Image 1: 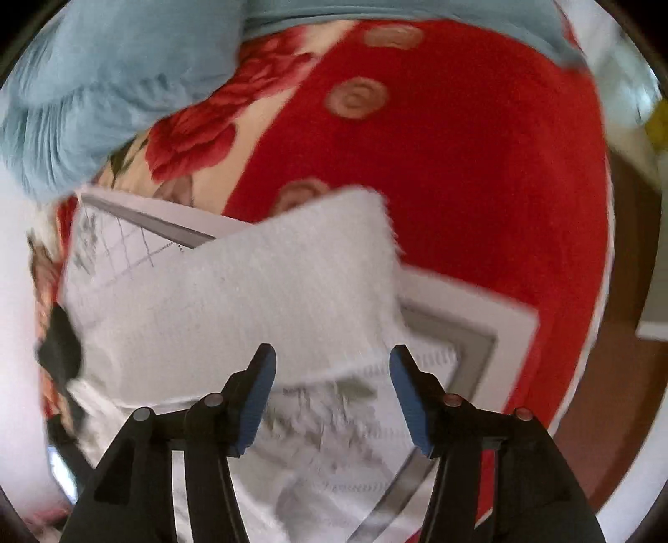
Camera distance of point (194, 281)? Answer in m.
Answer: ~0.182 metres.
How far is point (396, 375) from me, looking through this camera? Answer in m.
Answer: ~0.101 metres.
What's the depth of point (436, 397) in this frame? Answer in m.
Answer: ~0.075 metres.
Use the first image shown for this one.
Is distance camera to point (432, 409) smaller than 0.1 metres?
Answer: Yes.
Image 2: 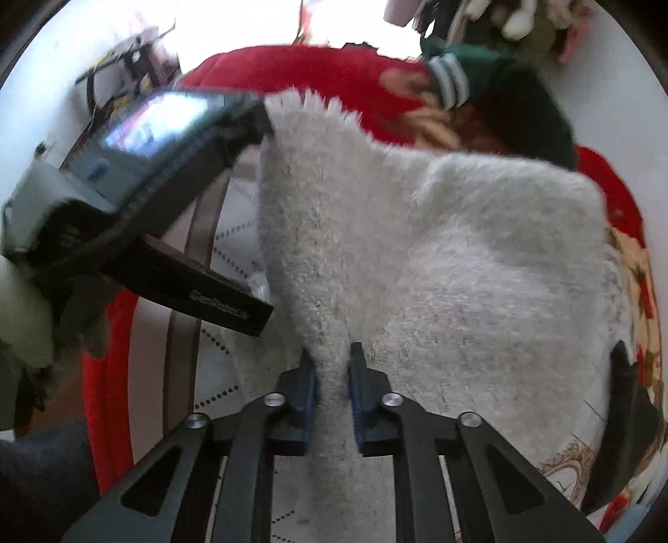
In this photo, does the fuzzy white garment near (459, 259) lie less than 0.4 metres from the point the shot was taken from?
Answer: Yes.
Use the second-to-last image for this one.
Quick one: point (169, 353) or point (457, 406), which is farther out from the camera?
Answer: Point (169, 353).
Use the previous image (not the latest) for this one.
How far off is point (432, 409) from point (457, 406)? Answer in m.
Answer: ~0.009 metres.
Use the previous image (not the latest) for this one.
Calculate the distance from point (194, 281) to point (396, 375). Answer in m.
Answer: ~0.164 metres.
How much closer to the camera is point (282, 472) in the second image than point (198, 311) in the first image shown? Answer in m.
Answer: 0.050 metres.
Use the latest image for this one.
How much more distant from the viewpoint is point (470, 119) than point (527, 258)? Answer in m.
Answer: ~0.120 metres.
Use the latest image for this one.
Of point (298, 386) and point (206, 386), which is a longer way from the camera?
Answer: Point (206, 386).
